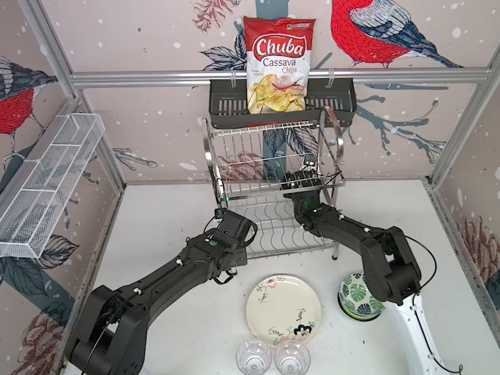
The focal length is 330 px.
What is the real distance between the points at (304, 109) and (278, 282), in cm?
49.0
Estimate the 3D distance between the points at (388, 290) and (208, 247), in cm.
35.6
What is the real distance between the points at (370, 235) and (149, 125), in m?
0.800
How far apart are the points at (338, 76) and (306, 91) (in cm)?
11.1
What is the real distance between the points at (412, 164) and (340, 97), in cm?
45.4
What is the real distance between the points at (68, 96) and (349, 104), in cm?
81.5
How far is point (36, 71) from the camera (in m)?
0.843
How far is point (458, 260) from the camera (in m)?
1.032
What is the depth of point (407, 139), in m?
1.155
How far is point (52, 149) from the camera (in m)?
0.827
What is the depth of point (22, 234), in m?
0.703
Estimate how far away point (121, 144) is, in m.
1.145
